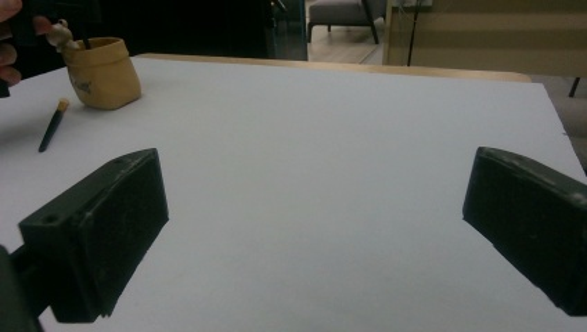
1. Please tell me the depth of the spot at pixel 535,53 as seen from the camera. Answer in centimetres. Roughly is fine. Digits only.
127
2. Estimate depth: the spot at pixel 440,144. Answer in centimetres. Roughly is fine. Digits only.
26
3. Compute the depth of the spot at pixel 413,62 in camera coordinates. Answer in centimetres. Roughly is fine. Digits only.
149
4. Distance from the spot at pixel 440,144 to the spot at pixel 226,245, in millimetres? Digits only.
196
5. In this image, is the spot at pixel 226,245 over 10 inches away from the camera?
No
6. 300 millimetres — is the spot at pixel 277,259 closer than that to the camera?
Yes
